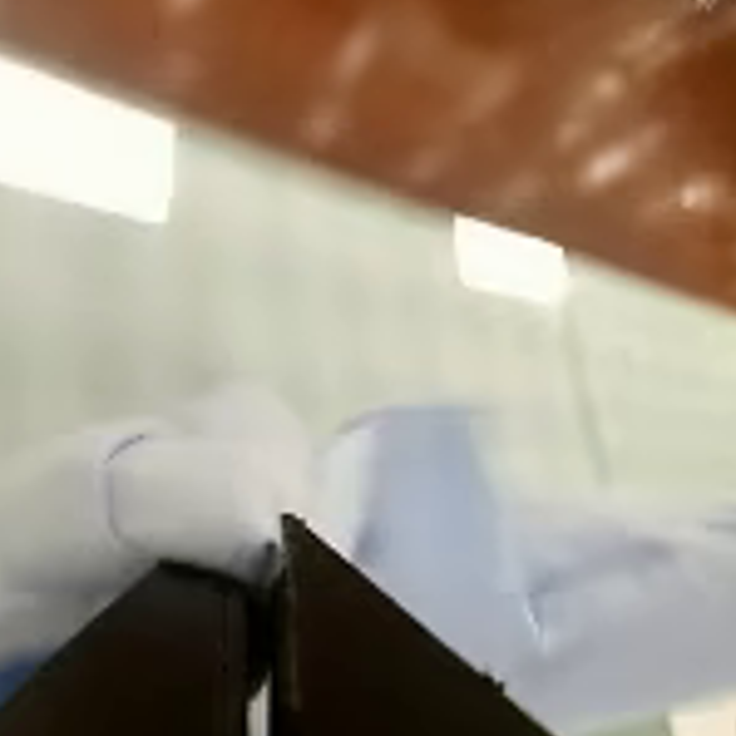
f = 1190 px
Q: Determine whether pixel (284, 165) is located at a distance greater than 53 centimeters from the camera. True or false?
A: True
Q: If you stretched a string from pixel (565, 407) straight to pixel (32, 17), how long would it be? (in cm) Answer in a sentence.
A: My estimate is 54 centimeters.
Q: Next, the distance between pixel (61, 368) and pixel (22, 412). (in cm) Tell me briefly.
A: Best guess: 4 centimeters.
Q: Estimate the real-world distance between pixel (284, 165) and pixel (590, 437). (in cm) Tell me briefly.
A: Around 37 centimeters.
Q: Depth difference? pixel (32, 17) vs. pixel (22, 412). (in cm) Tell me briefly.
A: 10 centimeters farther.
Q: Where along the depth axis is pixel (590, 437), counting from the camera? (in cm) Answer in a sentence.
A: I'd say 102 centimeters.
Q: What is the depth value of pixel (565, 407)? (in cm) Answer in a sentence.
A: I'd say 100 centimeters.
